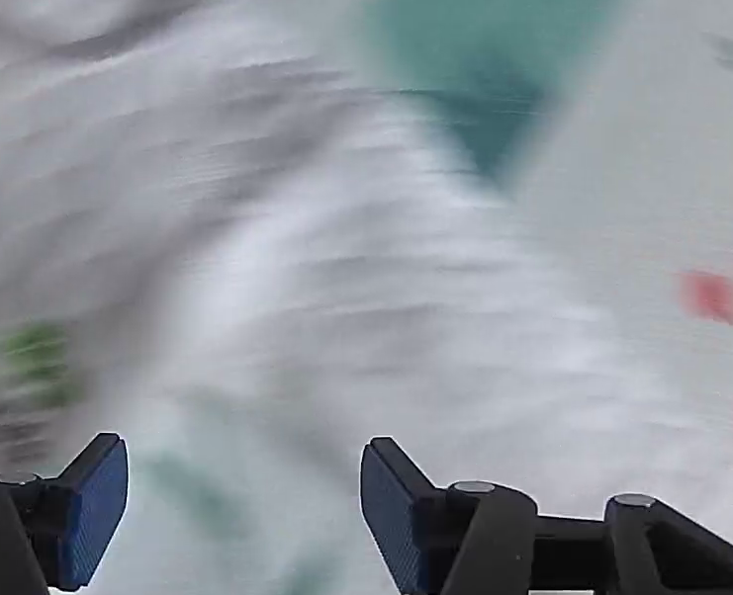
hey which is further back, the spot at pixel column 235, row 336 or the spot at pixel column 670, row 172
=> The spot at pixel column 670, row 172.
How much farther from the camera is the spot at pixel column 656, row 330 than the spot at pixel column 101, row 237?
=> Approximately 4.1 cm.
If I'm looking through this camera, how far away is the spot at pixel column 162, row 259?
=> Approximately 25.7 cm.
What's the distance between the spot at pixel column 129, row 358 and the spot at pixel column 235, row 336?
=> Approximately 3.8 cm.
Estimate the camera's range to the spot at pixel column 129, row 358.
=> Approximately 24.2 cm.
